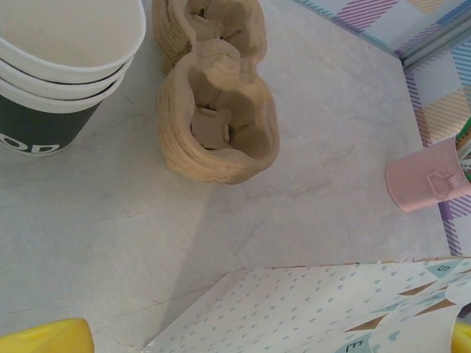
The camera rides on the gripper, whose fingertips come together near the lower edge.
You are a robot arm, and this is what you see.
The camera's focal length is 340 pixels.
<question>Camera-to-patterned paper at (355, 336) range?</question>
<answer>117 mm.</answer>
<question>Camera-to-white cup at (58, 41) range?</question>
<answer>171 mm.</answer>
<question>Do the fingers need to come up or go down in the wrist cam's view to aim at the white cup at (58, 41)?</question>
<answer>Up.</answer>
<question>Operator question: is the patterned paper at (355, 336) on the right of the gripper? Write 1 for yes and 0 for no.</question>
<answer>1</answer>
